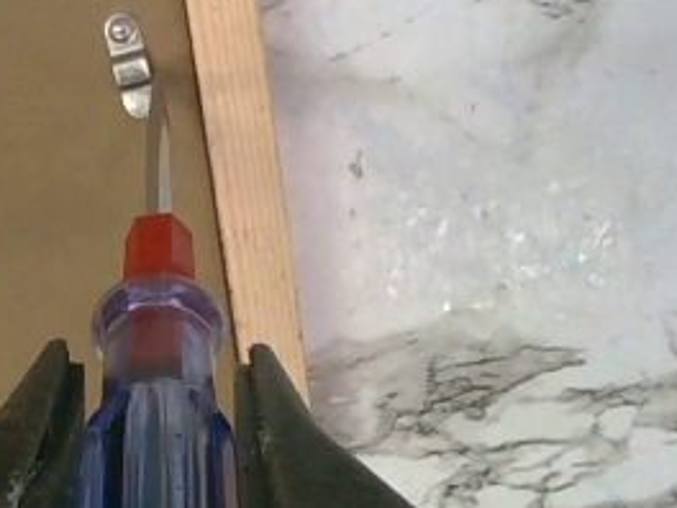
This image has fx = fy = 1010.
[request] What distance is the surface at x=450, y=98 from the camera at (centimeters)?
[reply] 24.1 centimeters
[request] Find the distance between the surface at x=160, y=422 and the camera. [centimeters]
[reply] 11.7 centimeters
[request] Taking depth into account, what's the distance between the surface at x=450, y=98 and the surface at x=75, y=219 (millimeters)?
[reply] 93 millimeters
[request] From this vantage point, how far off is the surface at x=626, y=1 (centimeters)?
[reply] 23.8 centimeters
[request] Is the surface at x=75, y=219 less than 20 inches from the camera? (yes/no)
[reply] Yes
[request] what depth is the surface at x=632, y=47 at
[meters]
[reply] 0.241 meters
